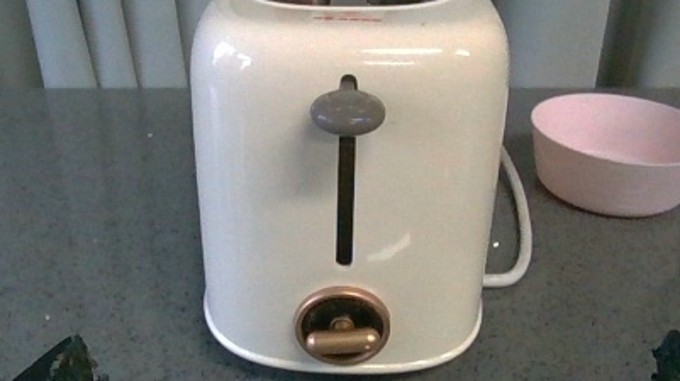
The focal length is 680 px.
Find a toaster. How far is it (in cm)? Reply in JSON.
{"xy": [348, 114], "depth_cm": 21.6}
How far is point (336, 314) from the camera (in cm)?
27.4
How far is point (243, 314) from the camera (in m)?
0.29
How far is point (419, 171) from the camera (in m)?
0.25
